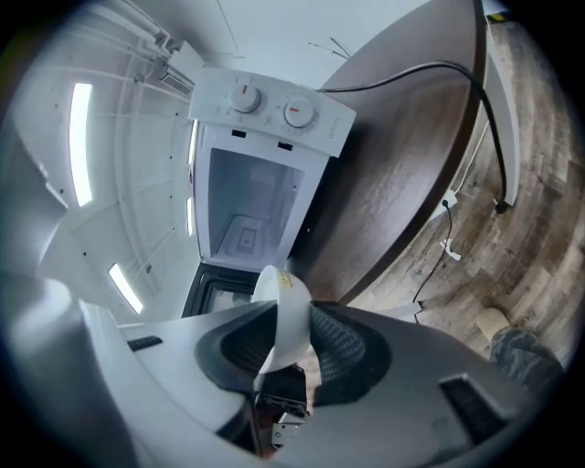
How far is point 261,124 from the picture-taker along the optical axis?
0.16 m

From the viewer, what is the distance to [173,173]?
2680 mm

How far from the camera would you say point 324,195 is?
254 millimetres

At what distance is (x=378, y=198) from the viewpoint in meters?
0.13

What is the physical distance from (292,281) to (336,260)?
3.71 inches

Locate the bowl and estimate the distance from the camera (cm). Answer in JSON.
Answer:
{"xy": [284, 307], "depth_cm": 9.7}

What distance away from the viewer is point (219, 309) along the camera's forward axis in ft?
0.94

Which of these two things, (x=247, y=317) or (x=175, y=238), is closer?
(x=247, y=317)

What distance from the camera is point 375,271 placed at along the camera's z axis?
0.13 m

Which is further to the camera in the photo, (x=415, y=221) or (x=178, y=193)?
(x=178, y=193)

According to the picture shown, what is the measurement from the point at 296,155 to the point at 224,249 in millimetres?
328

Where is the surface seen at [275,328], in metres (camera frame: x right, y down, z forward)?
(-0.014, 0.072, 0.090)

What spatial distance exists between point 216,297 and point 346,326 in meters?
0.34

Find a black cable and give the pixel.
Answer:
(464, 71)

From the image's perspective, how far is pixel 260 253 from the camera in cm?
43.7

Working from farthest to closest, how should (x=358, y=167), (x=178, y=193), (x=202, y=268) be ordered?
1. (x=178, y=193)
2. (x=202, y=268)
3. (x=358, y=167)

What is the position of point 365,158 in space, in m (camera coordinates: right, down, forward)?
(0.092, -0.096, 0.156)

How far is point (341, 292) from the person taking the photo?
16.3cm

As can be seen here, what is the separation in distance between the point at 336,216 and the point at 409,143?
0.438 ft
